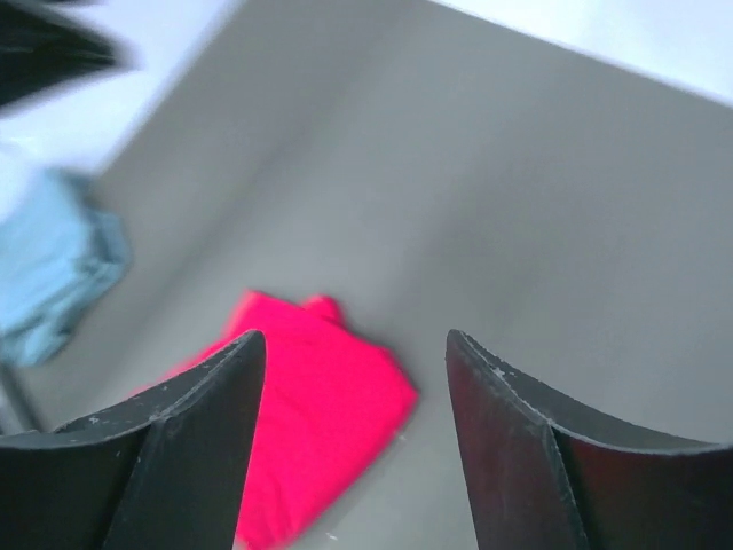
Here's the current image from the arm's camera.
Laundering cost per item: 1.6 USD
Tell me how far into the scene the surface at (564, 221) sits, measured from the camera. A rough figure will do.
Roughly 398 millimetres.
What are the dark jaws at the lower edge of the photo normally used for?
They are normally used for grasping and holding objects.
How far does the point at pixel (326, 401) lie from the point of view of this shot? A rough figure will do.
Roughly 418 millimetres.
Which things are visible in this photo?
The photo shows a bright pinkish-red cloth, a light blue cloth, a grey surface, dark gripper jaws and a blurred dark object in the upper left corner.
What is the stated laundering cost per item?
The stated laundering cost is 1.6 USD per item.
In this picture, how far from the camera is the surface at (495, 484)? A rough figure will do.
Roughly 98 millimetres.
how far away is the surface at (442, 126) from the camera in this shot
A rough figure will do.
Roughly 473 millimetres.
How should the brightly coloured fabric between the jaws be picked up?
Pinch a fold gently and lift.
